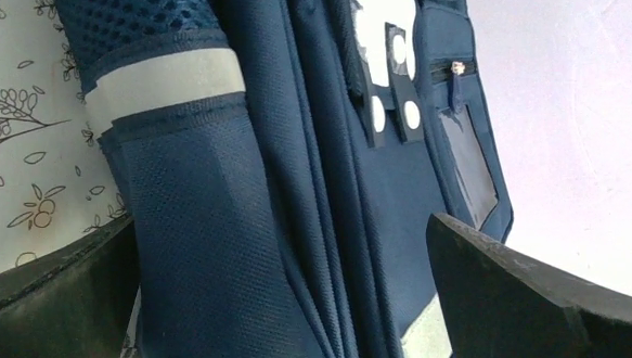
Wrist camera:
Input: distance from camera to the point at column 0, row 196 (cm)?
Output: Roughly 12.5 centimeters.
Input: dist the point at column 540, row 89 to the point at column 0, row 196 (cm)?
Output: Roughly 51.0 centimeters.
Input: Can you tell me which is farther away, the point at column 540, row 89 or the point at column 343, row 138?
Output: The point at column 540, row 89.
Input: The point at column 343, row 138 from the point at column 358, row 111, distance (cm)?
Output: Roughly 2.3 centimeters.
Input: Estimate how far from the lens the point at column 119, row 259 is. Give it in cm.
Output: Roughly 11.9 centimeters.
